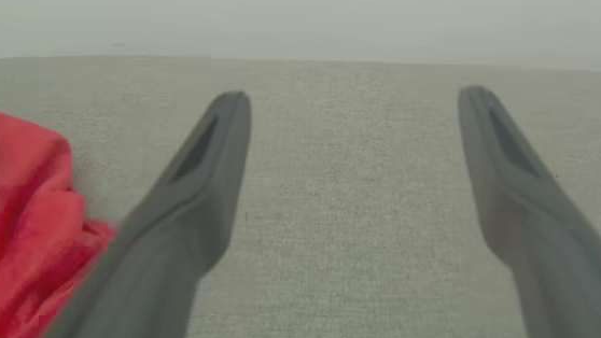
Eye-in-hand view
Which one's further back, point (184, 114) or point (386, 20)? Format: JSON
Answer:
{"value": "point (386, 20)"}
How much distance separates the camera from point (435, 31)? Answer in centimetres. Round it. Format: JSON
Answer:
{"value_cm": 60}
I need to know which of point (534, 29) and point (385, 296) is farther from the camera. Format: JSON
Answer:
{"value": "point (534, 29)"}
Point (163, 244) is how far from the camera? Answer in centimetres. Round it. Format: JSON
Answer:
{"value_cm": 8}
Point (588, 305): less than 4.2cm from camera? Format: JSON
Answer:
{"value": false}
